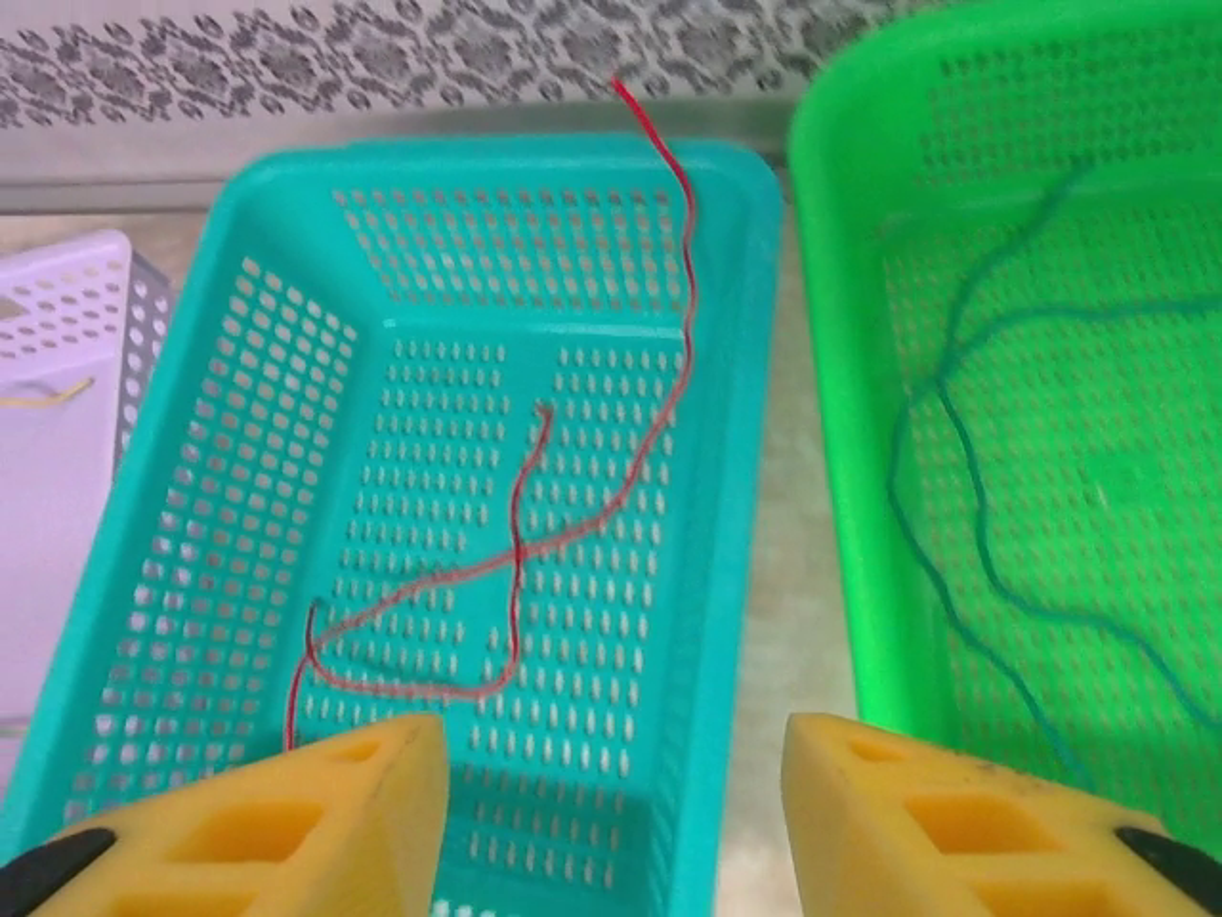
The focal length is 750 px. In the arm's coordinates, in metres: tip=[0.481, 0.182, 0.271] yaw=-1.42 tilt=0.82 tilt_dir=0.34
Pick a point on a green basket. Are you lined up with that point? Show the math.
Green basket: pixel (841, 478)
Where the gripper would land if it went straight down: (714, 744)
Error right in the image ≈ 0.047 m
Error up in the image ≈ 0.086 m
Image right, in the arm's axes = (cos(yaw), sin(yaw)) = (cos(-1.42), sin(-1.42)) = (0.150, -0.989)
Image up, in the arm's axes = (-sin(yaw), cos(yaw)) = (0.989, 0.150)
Move = error right × image right + error up × image up = 0.047 × (0.150, -0.989) + 0.086 × (0.989, 0.150) = (0.092, -0.034) m
Target = tip + move = (0.481, 0.182) + (0.092, -0.034) = (0.573, 0.148) m
Distance to move = √(0.092² + (-0.034)²) = 0.098 m
Lined up (within 0.02 m)? 0.098 ≥ 0.02, so no
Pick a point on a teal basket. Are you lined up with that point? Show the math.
Teal basket: pixel (497, 163)
Where the gripper would land if it went straight down: (714, 744)
Error right in the image ≈ -0.080 m
Error up in the image ≈ 0.237 m
Image right, in the arm's axes = (cos(yaw), sin(yaw)) = (cos(-1.42), sin(-1.42)) = (0.150, -0.989)
Image up, in the arm's axes = (-sin(yaw), cos(yaw)) = (0.989, 0.150)
Move = error right × image right + error up × image up = -0.080 × (0.150, -0.989) + 0.237 × (0.989, 0.150) = (0.222, 0.115) m
Target = tip + move = (0.481, 0.182) + (0.222, 0.115) = (0.703, 0.297) m
Distance to move = √(0.222² + 0.115²) = 0.250 m
Lined up (within 0.02 m)? 0.250 ≥ 0.02, so no
